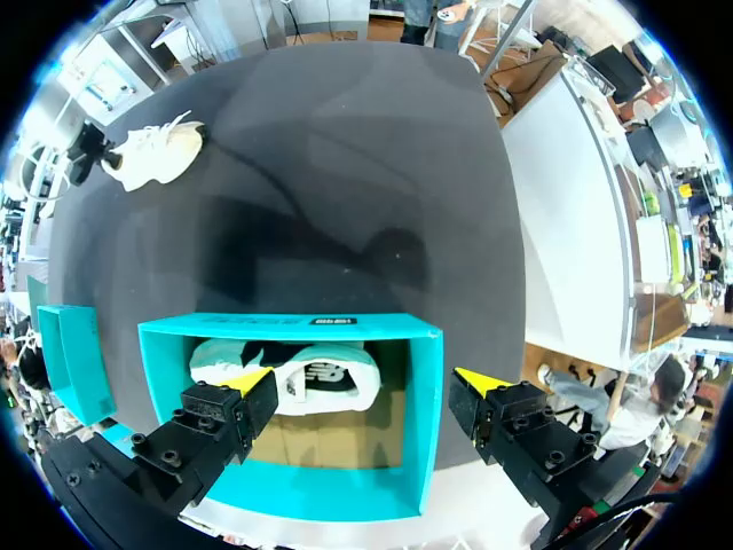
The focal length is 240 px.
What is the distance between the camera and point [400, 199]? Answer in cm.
37.0cm
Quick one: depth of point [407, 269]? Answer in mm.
368mm
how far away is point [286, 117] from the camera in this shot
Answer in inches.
14.3in
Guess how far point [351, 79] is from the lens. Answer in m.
0.372m
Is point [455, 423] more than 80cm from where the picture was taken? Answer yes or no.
No
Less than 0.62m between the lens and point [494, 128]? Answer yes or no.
Yes
